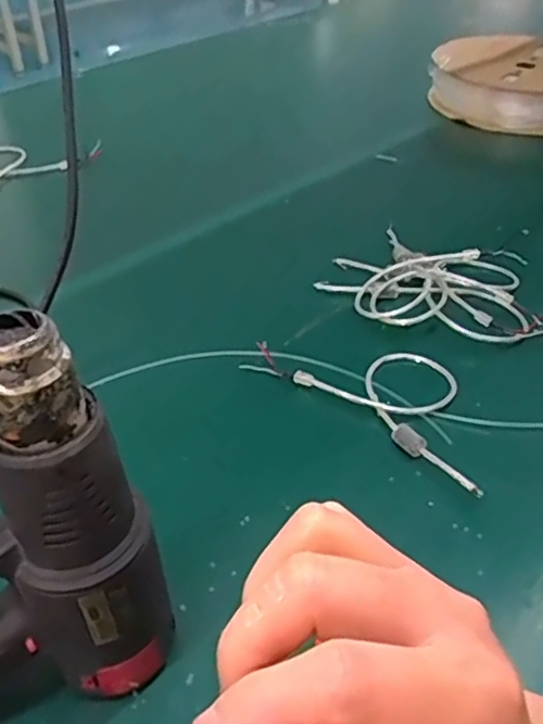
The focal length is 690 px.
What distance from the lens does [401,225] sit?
100.1cm

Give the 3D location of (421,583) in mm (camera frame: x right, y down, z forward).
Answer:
(40, 59, 182)

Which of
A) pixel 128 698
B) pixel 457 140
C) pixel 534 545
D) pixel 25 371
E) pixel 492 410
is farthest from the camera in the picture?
pixel 457 140

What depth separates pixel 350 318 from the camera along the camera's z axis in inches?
25.35

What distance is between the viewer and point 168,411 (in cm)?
65.1

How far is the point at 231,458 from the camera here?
2.092 feet

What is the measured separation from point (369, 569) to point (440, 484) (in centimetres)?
32.7

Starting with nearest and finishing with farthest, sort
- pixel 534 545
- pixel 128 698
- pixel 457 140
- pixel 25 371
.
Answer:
pixel 25 371
pixel 128 698
pixel 534 545
pixel 457 140

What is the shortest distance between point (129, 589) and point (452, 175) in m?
0.771

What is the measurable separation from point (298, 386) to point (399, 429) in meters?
0.099

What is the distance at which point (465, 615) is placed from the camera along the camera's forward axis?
17.5 cm

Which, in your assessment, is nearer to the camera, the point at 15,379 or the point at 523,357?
the point at 15,379

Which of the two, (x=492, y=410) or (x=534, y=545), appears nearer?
(x=534, y=545)

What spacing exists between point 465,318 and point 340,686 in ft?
1.764

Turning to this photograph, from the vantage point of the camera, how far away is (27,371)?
271 millimetres

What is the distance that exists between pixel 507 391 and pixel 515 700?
427 mm

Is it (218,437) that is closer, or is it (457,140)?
(218,437)

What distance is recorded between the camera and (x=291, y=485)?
615 millimetres

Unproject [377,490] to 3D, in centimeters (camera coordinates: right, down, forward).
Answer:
(7.9, 9.6, 51.2)

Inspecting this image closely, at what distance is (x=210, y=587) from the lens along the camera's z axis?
43.7cm

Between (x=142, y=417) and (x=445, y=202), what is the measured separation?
525 mm

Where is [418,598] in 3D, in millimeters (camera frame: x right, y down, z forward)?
(38, 61, 176)

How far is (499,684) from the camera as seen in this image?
16.1 centimetres
